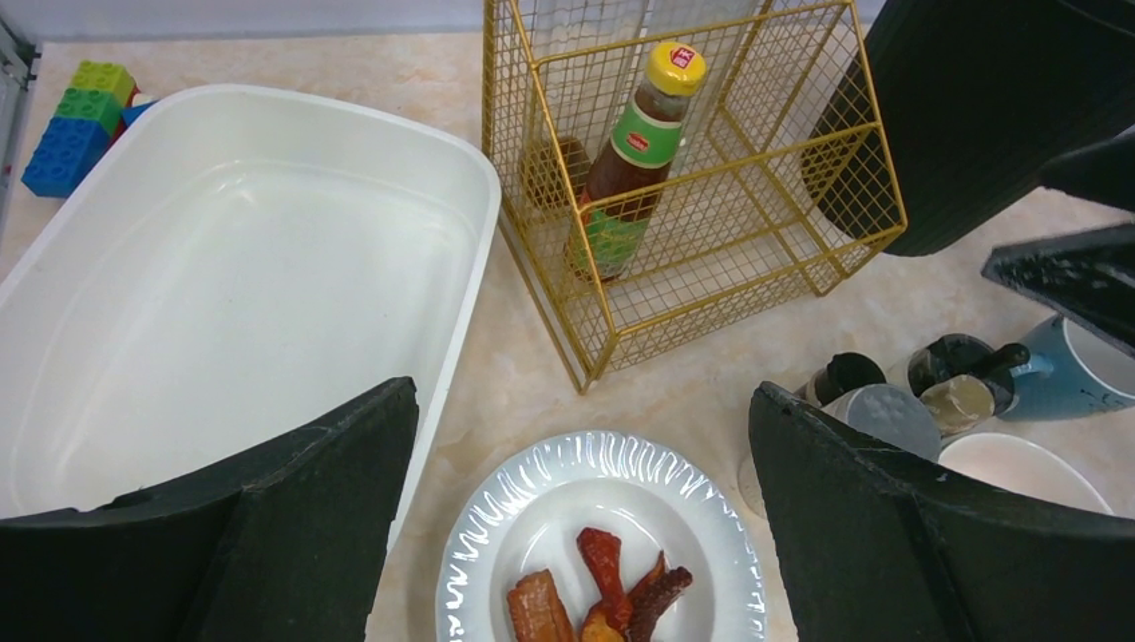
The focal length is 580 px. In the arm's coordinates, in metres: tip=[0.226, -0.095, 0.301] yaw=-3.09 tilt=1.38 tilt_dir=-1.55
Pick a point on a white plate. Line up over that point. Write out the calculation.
White plate: at (604, 480)
Going straight down, the gripper lands at: (519, 544)
Gap right in the picture ~ 0.055 m
Gap up in the picture ~ 0.042 m
Picture right, in the arm's axes = (cos(yaw), sin(yaw)) = (cos(-3.09), sin(-3.09)) = (-0.999, -0.052)
Picture up, in the arm's axes = (-sin(yaw), cos(yaw)) = (0.052, -0.999)
Move = gap right * picture right + gap up * picture up = 0.055 * (-0.999, -0.052) + 0.042 * (0.052, -0.999) = (-0.053, -0.045) m
New position = tip + move = (0.226, -0.095) + (-0.053, -0.045) = (0.173, -0.140) m
Length of the move = sqrt((-0.053)**2 + (-0.045)**2) = 0.070 m
Already lined up (within 0.02 m)? 0.070 >= 0.02, so no
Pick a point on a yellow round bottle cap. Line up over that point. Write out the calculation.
Yellow round bottle cap: at (675, 67)
Going straight down, the gripper lands at: (519, 544)
Gap right in the picture ~ 0.060 m
Gap up in the picture ~ 0.213 m
Picture right, in the arm's axes = (cos(yaw), sin(yaw)) = (cos(-3.09), sin(-3.09)) = (-0.999, -0.052)
Picture up, in the arm's axes = (-sin(yaw), cos(yaw)) = (0.052, -0.999)
Move = gap right * picture right + gap up * picture up = 0.060 * (-0.999, -0.052) + 0.213 * (0.052, -0.999) = (-0.049, -0.216) m
New position = tip + move = (0.226, -0.095) + (-0.049, -0.216) = (0.177, -0.311) m
Length of the move = sqrt((-0.049)**2 + (-0.216)**2) = 0.221 m
Already lined up (within 0.02 m)? 0.221 >= 0.02, so no
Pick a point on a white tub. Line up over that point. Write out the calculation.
White tub: at (246, 280)
Going straight down, the gripper lands at: (519, 544)
Gap right in the picture ~ -0.226 m
Gap up in the picture ~ 0.193 m
Picture right, in the arm's axes = (cos(yaw), sin(yaw)) = (cos(-3.09), sin(-3.09)) = (-0.999, -0.052)
Picture up, in the arm's axes = (-sin(yaw), cos(yaw)) = (0.052, -0.999)
Move = gap right * picture right + gap up * picture up = -0.226 * (-0.999, -0.052) + 0.193 * (0.052, -0.999) = (0.236, -0.181) m
New position = tip + move = (0.226, -0.095) + (0.236, -0.181) = (0.462, -0.276) m
Length of the move = sqrt(0.236**2 + (-0.181)**2) = 0.297 m
Already lined up (within 0.02 m)? 0.297 >= 0.02, so no
